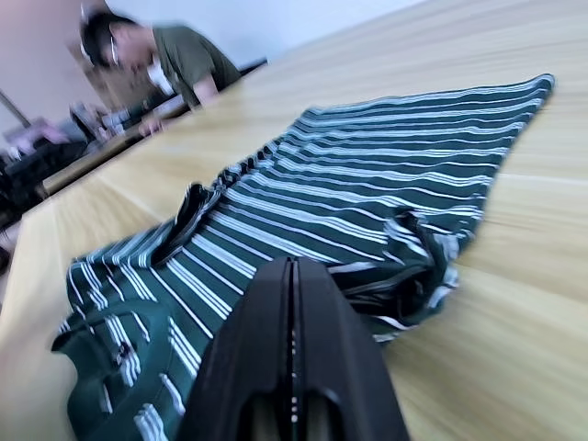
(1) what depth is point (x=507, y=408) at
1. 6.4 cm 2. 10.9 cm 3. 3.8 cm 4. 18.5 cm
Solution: 2.
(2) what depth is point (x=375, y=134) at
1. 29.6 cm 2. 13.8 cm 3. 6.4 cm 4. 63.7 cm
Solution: 1.
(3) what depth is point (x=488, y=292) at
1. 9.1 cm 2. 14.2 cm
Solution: 2.
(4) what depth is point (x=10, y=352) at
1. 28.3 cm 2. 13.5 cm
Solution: 1.
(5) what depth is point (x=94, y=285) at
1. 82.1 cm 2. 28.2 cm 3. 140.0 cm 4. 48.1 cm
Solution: 2.
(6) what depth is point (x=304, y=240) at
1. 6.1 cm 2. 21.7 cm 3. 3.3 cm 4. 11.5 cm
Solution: 2.
